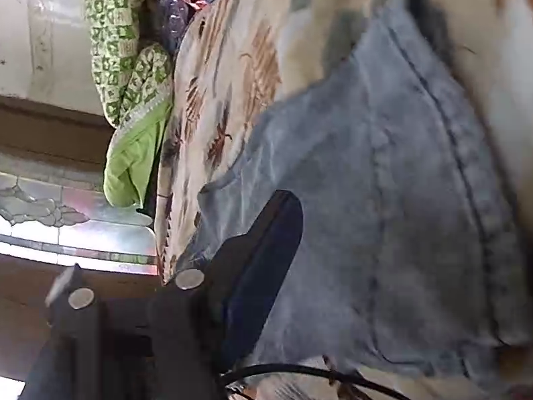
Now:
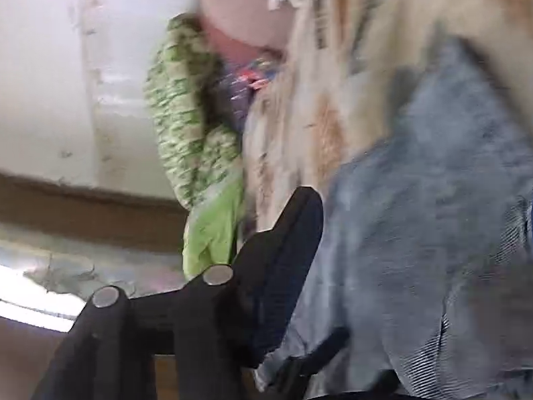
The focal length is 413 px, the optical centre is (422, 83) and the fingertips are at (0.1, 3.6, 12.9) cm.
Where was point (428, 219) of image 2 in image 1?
[359, 167]
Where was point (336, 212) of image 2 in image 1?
[261, 149]
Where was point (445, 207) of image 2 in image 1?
[377, 157]
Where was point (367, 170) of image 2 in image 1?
[298, 109]
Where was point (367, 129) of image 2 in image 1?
[303, 67]
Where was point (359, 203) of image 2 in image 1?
[285, 141]
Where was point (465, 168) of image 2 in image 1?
[401, 121]
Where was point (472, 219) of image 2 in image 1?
[404, 173]
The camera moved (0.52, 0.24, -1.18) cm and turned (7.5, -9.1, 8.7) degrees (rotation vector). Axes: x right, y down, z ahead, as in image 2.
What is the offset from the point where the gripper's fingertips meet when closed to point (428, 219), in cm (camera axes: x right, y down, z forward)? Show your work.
In image 1: (359, 167)
Lens distortion: too large to triangulate
Depth by eye ≈ 21.4 cm
Right of the camera ≈ 0.4 cm
Down from the camera ≈ 7.4 cm
Offset = (right, down, depth) - fingertips = (0.4, 7.4, 21.4) - (0.1, 3.6, 12.9) = (0.3, 3.8, 8.5) cm
If I closed now, would that point be between the fingertips? no
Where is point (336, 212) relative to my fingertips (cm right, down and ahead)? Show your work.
In image 1: (261, 149)
Lens distortion: too large to triangulate
Depth by eye ≈ 31.5 cm
Right of the camera ≈ -6.9 cm
Down from the camera ≈ 10.4 cm
Offset = (right, down, depth) - fingertips = (-6.9, 10.4, 31.5) - (0.1, 3.6, 12.9) = (-7.0, 6.8, 18.6) cm
If I closed now, would that point be between the fingertips? no
